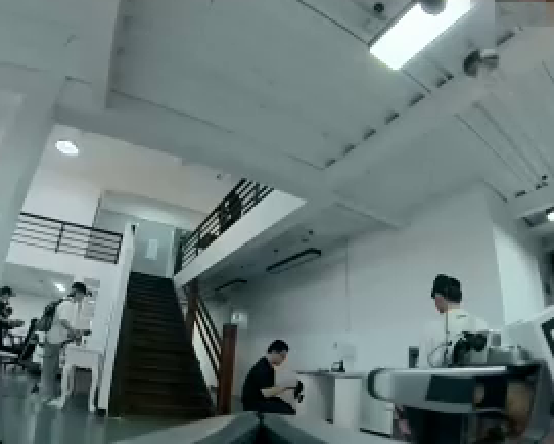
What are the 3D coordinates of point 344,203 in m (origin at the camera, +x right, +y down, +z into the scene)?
(0.698, -0.197, 3.171)

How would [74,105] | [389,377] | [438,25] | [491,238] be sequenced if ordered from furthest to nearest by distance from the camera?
[491,238]
[74,105]
[438,25]
[389,377]

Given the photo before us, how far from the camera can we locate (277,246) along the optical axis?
15.494 ft

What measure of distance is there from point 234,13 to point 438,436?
2035 mm

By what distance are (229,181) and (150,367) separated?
5.88 m

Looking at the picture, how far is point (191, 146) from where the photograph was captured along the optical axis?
92.14 inches

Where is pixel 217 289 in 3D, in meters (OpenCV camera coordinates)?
(-1.177, 1.336, 5.909)

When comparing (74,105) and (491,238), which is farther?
(491,238)

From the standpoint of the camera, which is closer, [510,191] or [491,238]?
[491,238]

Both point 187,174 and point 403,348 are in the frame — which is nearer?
point 403,348

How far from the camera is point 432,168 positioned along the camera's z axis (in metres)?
2.86

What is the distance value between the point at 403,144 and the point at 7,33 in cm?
302.4

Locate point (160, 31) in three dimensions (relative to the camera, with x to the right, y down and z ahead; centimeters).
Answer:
(-70.5, -121.3, 172.0)

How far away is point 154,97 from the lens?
2.22 metres

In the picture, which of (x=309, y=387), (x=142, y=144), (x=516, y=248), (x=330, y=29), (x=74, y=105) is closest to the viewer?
(x=330, y=29)

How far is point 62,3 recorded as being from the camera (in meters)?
1.44

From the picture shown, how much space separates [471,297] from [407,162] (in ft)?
4.63

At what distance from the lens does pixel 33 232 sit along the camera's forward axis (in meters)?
6.18

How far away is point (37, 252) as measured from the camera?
6.06 metres

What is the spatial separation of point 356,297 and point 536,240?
105.49 inches

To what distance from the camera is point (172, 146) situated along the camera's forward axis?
2.34m

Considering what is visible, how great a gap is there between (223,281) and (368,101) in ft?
14.83

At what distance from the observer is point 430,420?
217 mm
